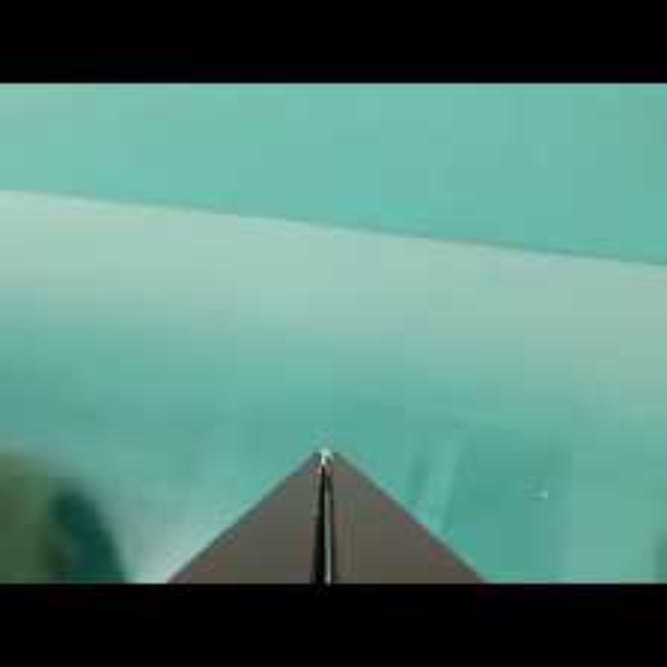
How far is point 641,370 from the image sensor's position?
2.051 feet

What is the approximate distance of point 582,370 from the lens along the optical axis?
633 mm

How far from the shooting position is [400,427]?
0.632m

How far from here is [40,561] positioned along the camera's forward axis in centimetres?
60.6

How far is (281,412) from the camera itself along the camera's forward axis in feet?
2.146

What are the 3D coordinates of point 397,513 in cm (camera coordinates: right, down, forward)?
(2.1, 2.8, 13.1)

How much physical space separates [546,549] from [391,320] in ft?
0.844

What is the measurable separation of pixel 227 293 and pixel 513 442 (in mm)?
325

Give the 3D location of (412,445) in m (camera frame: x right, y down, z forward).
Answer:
(0.112, 0.068, 0.623)

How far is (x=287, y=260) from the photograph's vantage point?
2.416ft

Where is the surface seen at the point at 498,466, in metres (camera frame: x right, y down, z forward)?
(0.184, 0.084, 0.602)

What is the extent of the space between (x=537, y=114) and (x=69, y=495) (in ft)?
1.757

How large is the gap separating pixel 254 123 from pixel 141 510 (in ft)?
1.212

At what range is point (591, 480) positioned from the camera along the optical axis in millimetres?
585

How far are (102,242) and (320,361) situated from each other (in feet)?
0.985

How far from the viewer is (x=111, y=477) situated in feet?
2.099

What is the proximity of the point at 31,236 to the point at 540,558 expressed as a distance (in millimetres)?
644

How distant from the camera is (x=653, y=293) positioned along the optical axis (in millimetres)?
655
